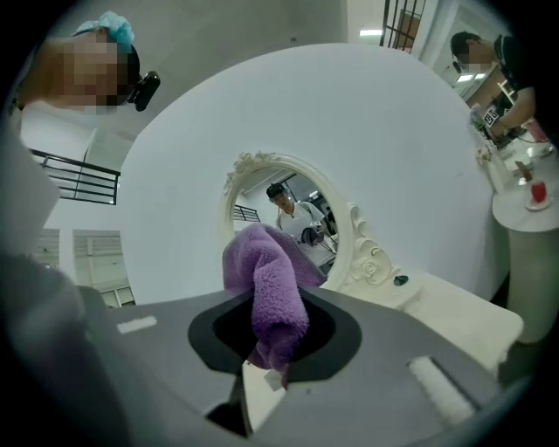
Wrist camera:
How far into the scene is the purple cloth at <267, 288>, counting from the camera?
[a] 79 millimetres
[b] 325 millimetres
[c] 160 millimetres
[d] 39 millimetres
a
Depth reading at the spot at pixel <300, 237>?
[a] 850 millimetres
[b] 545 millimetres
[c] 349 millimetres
b
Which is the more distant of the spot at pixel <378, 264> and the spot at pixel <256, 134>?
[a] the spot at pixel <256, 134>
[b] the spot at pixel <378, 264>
a
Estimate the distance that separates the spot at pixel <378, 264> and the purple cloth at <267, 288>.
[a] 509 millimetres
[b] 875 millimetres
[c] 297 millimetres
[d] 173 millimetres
a
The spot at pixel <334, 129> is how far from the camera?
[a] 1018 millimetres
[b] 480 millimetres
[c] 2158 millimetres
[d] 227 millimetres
b
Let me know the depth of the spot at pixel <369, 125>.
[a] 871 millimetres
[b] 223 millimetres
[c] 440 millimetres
c
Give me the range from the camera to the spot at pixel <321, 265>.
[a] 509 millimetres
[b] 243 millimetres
a
